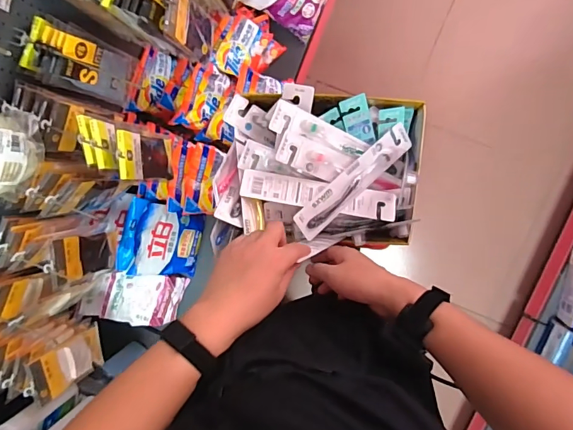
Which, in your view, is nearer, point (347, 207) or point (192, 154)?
point (347, 207)

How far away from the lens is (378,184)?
68.4cm

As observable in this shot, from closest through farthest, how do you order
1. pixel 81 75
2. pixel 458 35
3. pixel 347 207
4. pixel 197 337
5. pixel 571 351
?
pixel 197 337 < pixel 347 207 < pixel 81 75 < pixel 571 351 < pixel 458 35

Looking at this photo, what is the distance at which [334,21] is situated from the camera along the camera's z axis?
2.041 meters

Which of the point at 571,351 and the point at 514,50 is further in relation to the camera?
the point at 514,50

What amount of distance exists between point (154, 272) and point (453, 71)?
1.381 meters

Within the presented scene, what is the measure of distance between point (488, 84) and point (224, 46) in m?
1.044

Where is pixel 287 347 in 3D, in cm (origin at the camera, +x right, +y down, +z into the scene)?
(0.1, 13.9, 44.6)

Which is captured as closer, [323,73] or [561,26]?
[561,26]

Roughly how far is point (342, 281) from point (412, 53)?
1.588m

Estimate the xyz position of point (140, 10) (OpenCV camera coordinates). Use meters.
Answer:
(-0.265, -0.372, 0.776)

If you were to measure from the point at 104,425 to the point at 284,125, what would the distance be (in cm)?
45.0

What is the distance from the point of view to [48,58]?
77.1cm

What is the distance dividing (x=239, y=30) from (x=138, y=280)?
77.6 cm

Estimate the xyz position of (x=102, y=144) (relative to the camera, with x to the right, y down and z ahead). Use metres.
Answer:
(-0.351, -0.135, 0.810)

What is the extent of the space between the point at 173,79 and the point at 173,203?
0.370m

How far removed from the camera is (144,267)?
125.8cm

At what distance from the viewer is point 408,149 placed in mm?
699

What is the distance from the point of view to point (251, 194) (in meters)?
0.660

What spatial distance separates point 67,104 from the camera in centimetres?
81.9

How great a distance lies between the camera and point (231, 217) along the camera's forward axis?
2.182 feet

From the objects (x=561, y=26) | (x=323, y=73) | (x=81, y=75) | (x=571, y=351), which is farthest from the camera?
(x=323, y=73)

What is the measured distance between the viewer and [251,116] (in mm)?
722
